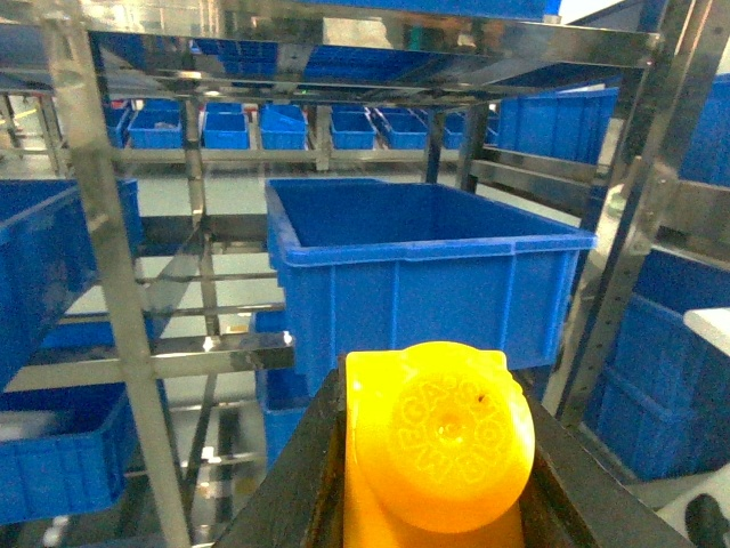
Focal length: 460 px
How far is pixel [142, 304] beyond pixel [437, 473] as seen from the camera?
about 49.8 centimetres
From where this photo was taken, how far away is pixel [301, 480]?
about 6.3 centimetres
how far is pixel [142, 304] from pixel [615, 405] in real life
about 88.7 centimetres
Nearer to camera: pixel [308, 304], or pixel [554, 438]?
pixel [554, 438]
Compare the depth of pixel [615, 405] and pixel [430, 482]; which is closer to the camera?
pixel [430, 482]
